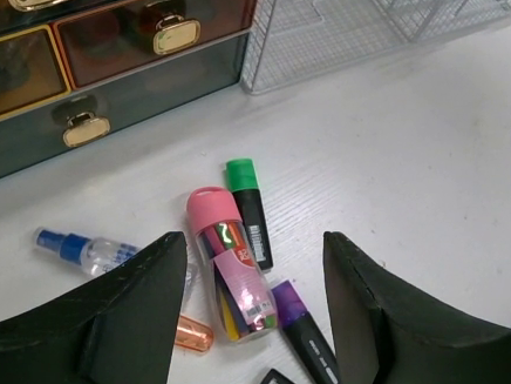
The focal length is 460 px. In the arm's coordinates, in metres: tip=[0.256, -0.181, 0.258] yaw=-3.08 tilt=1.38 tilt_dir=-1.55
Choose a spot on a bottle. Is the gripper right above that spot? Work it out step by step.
Bottle: at (240, 295)
Spot straight below the gripper: (211, 354)
Gap right in the picture ≈ 0.018 m
Gap up in the picture ≈ 0.037 m
Picture right, in the arm's axes = (cos(yaw), sin(yaw)) = (cos(-3.08), sin(-3.08)) = (-0.998, -0.062)
Picture up, in the arm's axes = (-sin(yaw), cos(yaw)) = (0.062, -0.998)
Move = gap right * picture right + gap up * picture up = 0.018 * (-0.998, -0.062) + 0.037 * (0.062, -0.998) = (-0.016, -0.038) m
Target = tip + move = (0.256, -0.181) + (-0.016, -0.038) = (0.240, -0.219) m
Length of the move = sqrt((-0.016)^2 + (-0.038)^2) = 0.041 m
Lined up (within 0.02 m)? 0.041 >= 0.02, so no
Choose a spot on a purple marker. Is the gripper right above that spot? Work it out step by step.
Purple marker: at (298, 325)
Spot straight below the gripper: (211, 354)
Gap right in the picture ≈ 0.068 m
Gap up in the picture ≈ 0.021 m
Picture right, in the arm's axes = (cos(yaw), sin(yaw)) = (cos(-3.08), sin(-3.08)) = (-0.998, -0.062)
Picture up, in the arm's axes = (-sin(yaw), cos(yaw)) = (0.062, -0.998)
Move = gap right * picture right + gap up * picture up = 0.068 * (-0.998, -0.062) + 0.021 * (0.062, -0.998) = (-0.067, -0.025) m
Target = tip + move = (0.256, -0.181) + (-0.067, -0.025) = (0.189, -0.206) m
Length of the move = sqrt((-0.067)^2 + (-0.025)^2) = 0.072 m
Lined up (within 0.02 m)? 0.072 >= 0.02, so no
